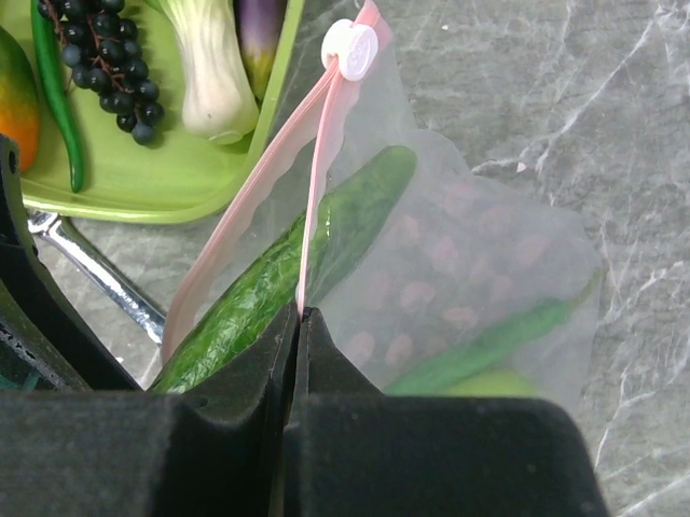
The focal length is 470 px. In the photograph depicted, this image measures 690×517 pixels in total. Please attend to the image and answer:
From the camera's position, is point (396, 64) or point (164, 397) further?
point (396, 64)

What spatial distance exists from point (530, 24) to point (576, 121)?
9.1 centimetres

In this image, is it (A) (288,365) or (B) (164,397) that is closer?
(B) (164,397)

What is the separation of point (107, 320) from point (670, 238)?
18.27 inches

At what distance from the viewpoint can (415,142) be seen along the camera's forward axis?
383 mm

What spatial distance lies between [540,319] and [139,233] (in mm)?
332

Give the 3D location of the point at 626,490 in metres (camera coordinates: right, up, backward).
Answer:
(0.221, -0.183, -0.379)

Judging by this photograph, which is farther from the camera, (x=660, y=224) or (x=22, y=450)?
(x=660, y=224)

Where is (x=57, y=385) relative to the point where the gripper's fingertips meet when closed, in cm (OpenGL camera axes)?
(-5.9, -1.4, 3.4)

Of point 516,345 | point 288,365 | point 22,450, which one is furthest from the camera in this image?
point 516,345

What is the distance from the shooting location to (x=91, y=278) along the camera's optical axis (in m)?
0.372

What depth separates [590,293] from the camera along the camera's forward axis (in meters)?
0.386

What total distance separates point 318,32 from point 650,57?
0.279 m

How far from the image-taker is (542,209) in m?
0.390

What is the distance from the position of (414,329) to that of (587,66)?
264mm

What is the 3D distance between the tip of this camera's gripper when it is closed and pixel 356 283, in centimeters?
21.6

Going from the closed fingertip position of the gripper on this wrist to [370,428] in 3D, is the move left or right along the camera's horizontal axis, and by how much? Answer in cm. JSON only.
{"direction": "right", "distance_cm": 1.6}

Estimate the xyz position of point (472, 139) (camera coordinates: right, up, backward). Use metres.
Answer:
(0.105, 0.098, -0.392)

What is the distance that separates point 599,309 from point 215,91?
1.125ft

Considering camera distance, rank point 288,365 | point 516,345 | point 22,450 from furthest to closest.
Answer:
1. point 516,345
2. point 288,365
3. point 22,450

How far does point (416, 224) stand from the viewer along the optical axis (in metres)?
0.373

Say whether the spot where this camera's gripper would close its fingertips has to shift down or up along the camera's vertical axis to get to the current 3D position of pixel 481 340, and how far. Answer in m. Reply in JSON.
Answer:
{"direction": "down", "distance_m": 0.047}

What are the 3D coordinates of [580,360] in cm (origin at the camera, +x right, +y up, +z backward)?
(18.7, -8.1, -38.3)

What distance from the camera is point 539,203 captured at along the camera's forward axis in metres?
0.390

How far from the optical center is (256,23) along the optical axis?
0.358 metres

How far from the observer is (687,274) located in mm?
392

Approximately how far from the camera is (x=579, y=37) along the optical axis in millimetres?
401
